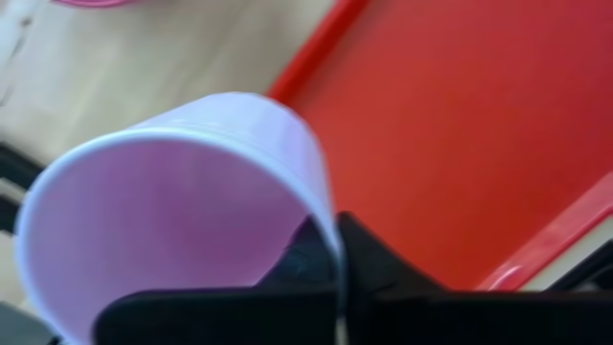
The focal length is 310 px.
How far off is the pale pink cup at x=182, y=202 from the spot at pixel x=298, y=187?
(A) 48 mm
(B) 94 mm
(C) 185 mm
B
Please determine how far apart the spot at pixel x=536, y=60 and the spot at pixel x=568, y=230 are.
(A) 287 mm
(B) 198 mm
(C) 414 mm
B
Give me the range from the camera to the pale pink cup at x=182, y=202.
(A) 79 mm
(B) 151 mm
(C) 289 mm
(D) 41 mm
B
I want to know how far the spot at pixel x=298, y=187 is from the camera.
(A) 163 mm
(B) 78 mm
B
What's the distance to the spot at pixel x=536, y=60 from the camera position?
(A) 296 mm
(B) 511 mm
A
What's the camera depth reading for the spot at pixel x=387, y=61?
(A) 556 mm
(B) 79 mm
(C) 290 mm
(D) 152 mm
C
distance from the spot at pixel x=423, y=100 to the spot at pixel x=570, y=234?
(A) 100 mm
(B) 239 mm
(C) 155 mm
B
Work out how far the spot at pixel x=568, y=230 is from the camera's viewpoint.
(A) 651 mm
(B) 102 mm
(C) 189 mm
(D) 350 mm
D
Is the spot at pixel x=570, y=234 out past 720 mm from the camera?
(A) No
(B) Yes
A
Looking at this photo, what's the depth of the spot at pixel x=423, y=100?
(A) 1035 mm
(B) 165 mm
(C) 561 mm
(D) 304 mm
D
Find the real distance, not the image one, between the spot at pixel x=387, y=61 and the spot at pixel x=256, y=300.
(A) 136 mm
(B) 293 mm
B
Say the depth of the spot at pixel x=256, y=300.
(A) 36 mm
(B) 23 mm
A
